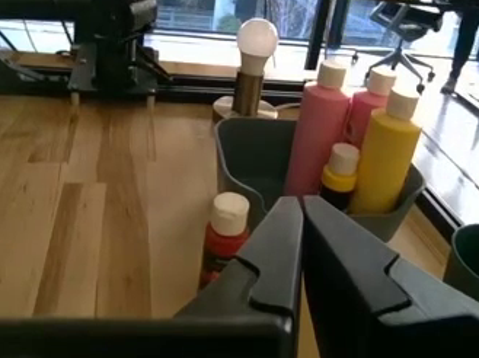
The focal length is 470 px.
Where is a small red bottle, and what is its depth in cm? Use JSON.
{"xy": [226, 232], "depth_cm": 35.2}
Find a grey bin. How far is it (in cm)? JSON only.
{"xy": [251, 138], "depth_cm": 54.3}
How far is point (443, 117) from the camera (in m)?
3.173
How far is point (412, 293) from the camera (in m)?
0.063
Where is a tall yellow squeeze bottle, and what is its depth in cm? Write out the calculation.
Position in the image: (393, 134)
Opposite edges: (370, 212), (406, 89)
Size in the image = sqrt((406 - 370)^2 + (212 - 89)^2) = 128 px
Real size: about 12.7 cm
Depth = focal length * real size / size in the image = 470 * 12.7 / 128 = 46.6 cm
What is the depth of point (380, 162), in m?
0.448
